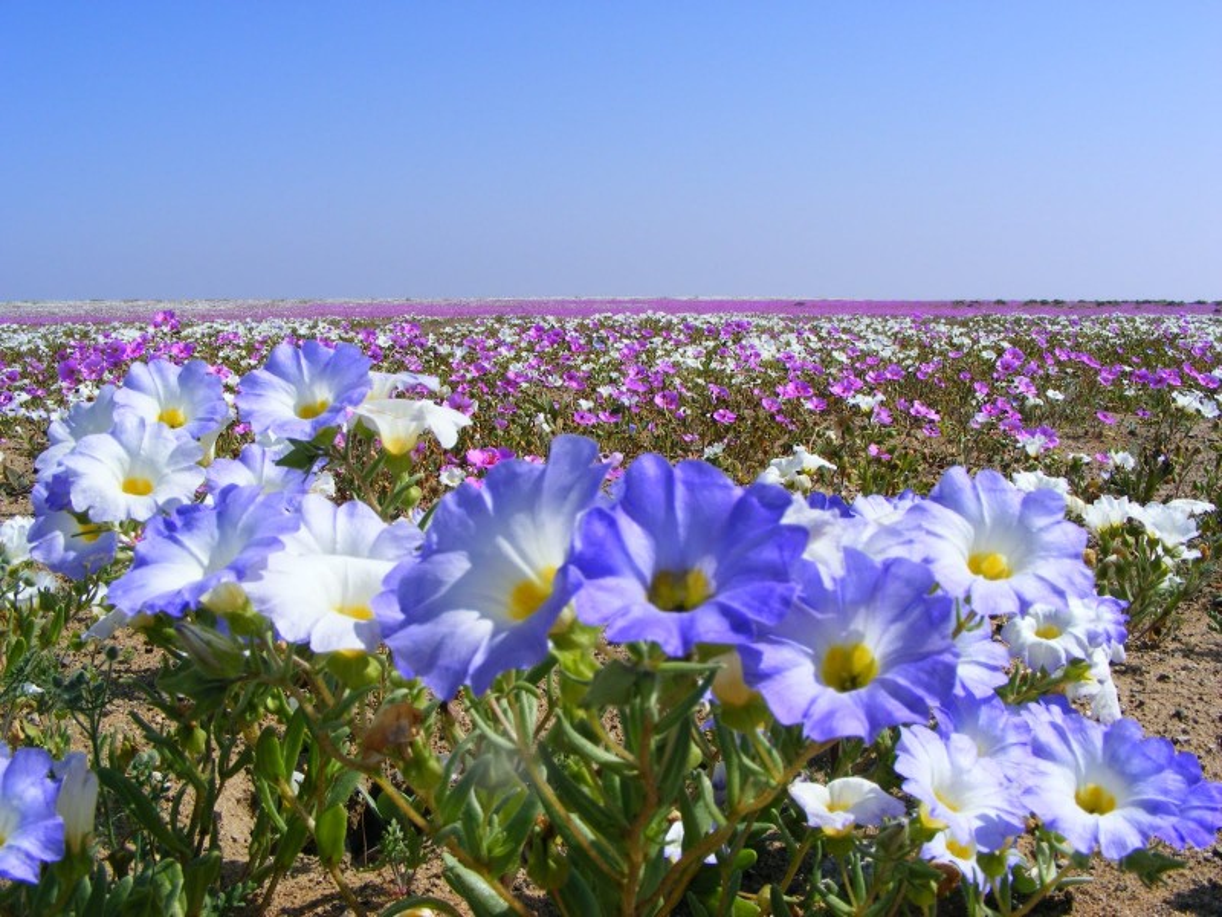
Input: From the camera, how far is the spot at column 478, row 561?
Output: About 20.4 cm
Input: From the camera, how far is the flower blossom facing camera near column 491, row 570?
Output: About 20.5 cm
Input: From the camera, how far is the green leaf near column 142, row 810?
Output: About 31.5 cm
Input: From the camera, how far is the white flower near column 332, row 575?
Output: About 23.9 cm
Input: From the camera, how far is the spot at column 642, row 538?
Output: About 19.7 cm
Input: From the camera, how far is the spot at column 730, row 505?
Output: About 20.0 cm
